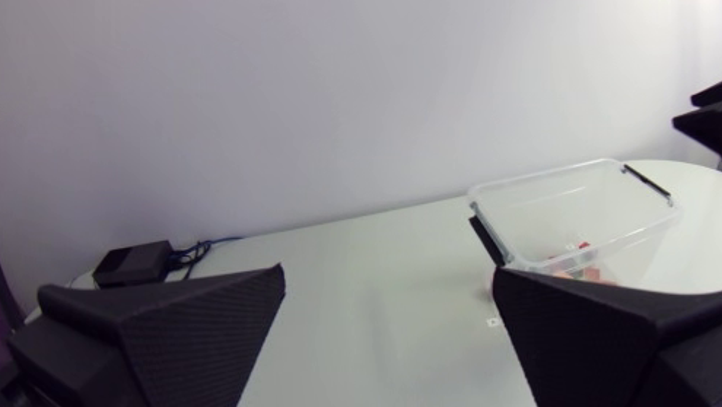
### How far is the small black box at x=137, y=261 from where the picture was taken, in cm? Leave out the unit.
67.0

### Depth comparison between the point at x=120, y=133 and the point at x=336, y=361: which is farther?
point at x=120, y=133

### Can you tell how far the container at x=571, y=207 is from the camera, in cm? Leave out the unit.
45.5

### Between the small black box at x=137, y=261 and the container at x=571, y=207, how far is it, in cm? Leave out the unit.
92.2

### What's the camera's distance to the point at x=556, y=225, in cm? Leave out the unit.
46.9

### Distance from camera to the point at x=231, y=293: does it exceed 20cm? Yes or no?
no

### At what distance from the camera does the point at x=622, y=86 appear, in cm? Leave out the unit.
65.4

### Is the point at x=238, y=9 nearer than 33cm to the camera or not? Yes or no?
no

